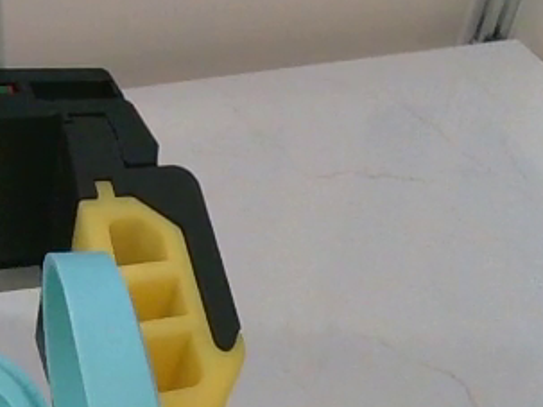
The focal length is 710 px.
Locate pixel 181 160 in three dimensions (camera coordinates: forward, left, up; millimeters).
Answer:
(651, 83, 39)

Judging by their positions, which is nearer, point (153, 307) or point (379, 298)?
point (153, 307)

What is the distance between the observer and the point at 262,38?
0.819 m

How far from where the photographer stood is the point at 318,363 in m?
0.498

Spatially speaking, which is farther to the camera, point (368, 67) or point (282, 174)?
point (368, 67)

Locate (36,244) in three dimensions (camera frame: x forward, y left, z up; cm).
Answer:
(15.0, 5.2, -0.9)

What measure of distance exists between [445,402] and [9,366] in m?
0.423

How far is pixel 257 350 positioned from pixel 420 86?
15.32 inches

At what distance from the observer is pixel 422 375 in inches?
19.66

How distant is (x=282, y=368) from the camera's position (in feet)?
1.609

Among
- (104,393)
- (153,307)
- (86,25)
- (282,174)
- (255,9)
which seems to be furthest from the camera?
(255,9)

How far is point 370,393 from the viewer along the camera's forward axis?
1.586ft

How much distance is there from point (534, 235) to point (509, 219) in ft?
0.079

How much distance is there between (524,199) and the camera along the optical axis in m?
0.650

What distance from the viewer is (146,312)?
12.6cm

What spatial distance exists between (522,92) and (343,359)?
0.410 meters

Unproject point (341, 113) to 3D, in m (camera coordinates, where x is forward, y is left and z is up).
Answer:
(0.727, -0.067, 0.088)

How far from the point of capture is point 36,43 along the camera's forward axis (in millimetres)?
721

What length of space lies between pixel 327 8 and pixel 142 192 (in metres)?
0.726

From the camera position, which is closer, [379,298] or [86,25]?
[379,298]

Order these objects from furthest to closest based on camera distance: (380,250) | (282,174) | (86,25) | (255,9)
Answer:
(255,9), (86,25), (282,174), (380,250)

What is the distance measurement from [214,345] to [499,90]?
0.711 metres

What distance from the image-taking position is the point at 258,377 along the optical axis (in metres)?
0.483
